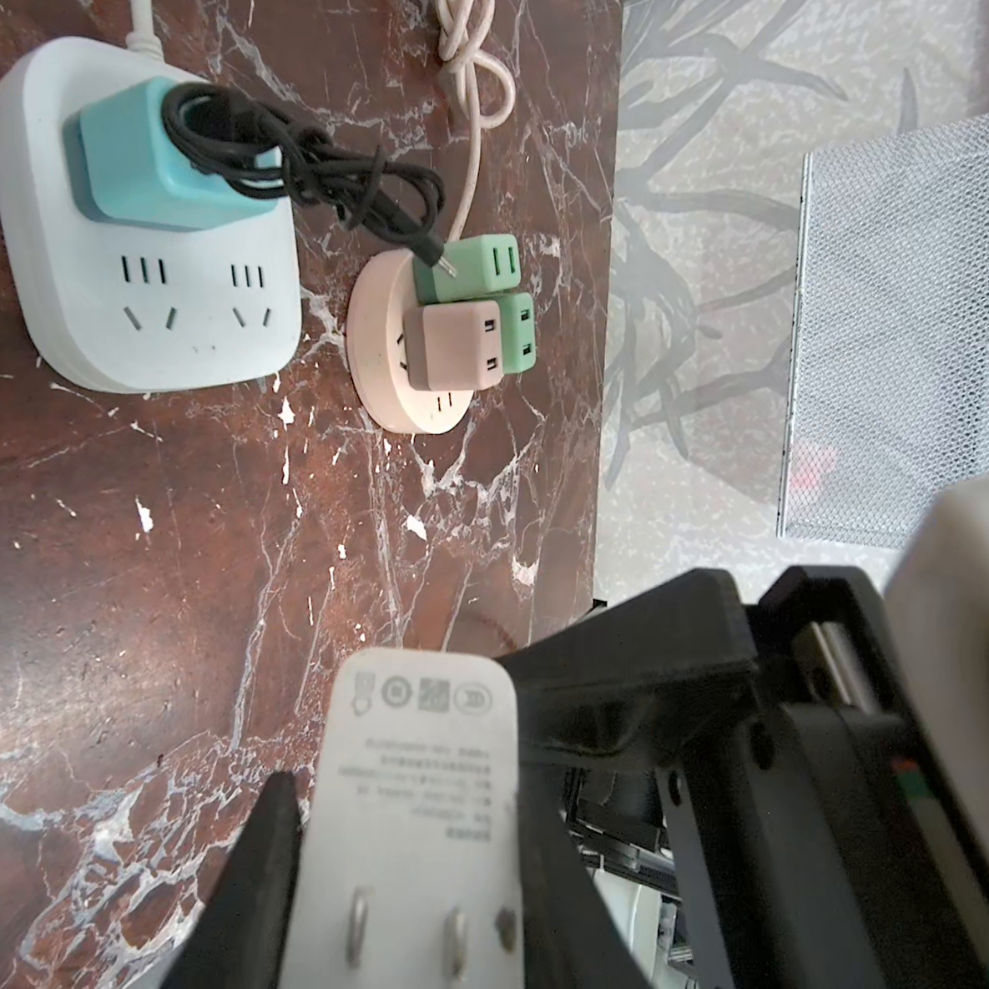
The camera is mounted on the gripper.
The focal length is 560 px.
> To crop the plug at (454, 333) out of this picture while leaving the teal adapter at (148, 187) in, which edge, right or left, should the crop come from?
right
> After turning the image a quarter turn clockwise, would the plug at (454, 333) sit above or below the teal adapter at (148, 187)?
below
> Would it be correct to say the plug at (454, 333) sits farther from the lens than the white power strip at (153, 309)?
yes
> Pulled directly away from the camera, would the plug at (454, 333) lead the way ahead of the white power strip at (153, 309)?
yes
